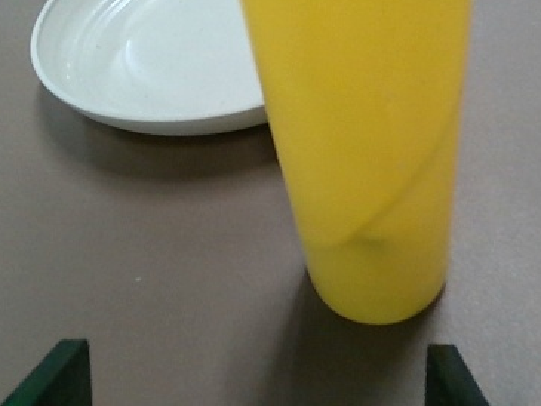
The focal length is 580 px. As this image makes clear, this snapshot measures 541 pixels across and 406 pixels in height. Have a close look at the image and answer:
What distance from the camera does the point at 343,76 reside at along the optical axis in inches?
4.15

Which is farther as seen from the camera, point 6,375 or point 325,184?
point 6,375

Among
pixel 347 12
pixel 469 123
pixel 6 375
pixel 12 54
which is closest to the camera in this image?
pixel 347 12

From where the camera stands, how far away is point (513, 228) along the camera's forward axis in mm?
197

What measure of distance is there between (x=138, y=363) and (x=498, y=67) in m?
0.193

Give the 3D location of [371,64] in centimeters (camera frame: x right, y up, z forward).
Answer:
(1.8, 2.5, 10.1)

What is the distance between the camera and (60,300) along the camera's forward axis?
218mm

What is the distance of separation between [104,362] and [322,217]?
0.097m

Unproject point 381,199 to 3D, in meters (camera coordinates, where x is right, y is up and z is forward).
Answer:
(0.026, 0.001, 0.134)

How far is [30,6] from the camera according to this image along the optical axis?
36.8cm

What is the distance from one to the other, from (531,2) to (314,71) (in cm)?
22.2

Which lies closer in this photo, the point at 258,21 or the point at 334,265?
the point at 258,21

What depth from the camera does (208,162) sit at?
247 millimetres

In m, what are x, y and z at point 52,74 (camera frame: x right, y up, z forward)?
(-0.101, 0.060, 0.266)

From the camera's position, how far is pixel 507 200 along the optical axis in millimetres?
205

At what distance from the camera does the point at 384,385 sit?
173mm

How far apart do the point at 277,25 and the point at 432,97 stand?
3.3cm

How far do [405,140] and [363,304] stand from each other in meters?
0.073

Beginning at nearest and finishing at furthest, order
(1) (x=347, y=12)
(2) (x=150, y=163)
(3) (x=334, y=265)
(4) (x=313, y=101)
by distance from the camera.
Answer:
1. (1) (x=347, y=12)
2. (4) (x=313, y=101)
3. (3) (x=334, y=265)
4. (2) (x=150, y=163)

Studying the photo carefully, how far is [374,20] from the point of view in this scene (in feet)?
0.307

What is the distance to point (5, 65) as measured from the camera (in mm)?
328

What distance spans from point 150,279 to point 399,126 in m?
0.130

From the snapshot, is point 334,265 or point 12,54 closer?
point 334,265
